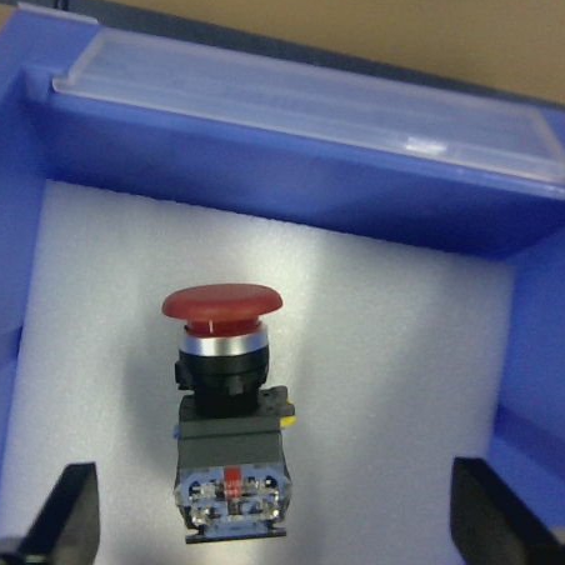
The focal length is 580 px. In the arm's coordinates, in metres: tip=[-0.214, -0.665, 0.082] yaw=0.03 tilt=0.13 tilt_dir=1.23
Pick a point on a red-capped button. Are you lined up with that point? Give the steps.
Red-capped button: at (216, 309)
Spot straight below the gripper: (266, 458)
Gap right in the image ≈ -0.014 m
Gap up in the image ≈ 0.044 m
Image right, in the arm's axes = (cos(yaw), sin(yaw)) = (cos(0.03), sin(0.03)) = (1.000, 0.030)
Image up, in the arm's axes = (-sin(yaw), cos(yaw)) = (-0.030, 1.000)
Move = gap right × image right + gap up × image up = -0.014 × (1.000, 0.030) + 0.044 × (-0.030, 1.000) = (-0.015, 0.044) m
New position = tip + move = (-0.214, -0.665) + (-0.015, 0.044) = (-0.229, -0.621) m
Length of the move = √((-0.015)² + 0.044²) = 0.046 m
Lined up (within 0.02 m)? 0.046 ≥ 0.02, so no
